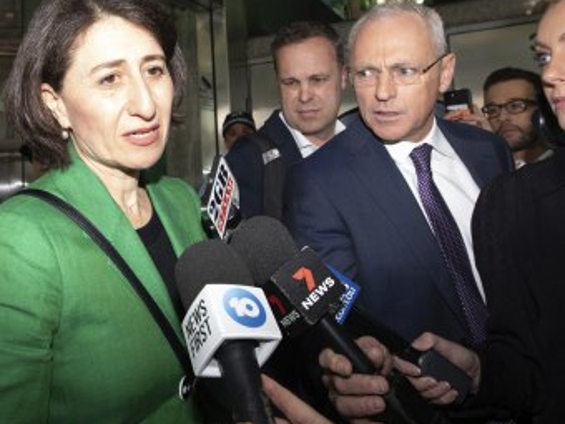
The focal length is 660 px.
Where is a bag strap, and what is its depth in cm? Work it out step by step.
Location: (128, 276)
Edge pixels: (40, 188), (193, 381)
Span in the image = sqrt((193 - 40)**2 + (381 - 188)**2) = 246 px
Physical span ~ 26.1 cm
Distance = focal length * physical span / span in the image = 660 * 26.1 / 246 = 70.0 cm
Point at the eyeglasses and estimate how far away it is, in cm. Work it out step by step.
Location: (394, 72)
Edge pixels: (353, 80), (447, 55)
Span in the image = sqrt((447 - 353)**2 + (80 - 55)**2) = 97 px
Physical span ~ 16.0 cm
Distance = focal length * physical span / span in the image = 660 * 16.0 / 97 = 108.9 cm
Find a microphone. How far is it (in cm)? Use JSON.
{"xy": [316, 313], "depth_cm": 63.4}
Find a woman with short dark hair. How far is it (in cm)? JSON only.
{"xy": [68, 310], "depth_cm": 62.6}
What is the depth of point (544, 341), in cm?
76.5
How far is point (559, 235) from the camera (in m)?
0.769
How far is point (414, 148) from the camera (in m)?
1.074
